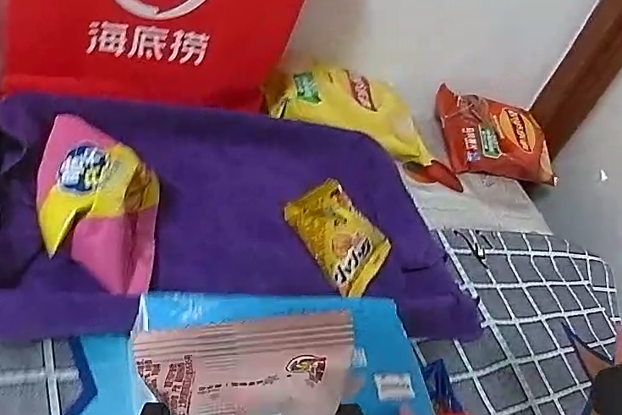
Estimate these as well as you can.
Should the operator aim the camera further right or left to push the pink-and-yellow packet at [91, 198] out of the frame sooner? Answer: right
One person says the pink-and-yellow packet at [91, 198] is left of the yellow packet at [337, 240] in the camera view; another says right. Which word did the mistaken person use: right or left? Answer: right
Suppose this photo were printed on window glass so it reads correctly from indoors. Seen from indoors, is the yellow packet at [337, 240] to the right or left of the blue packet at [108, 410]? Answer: right
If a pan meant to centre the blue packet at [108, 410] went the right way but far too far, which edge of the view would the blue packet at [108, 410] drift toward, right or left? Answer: right
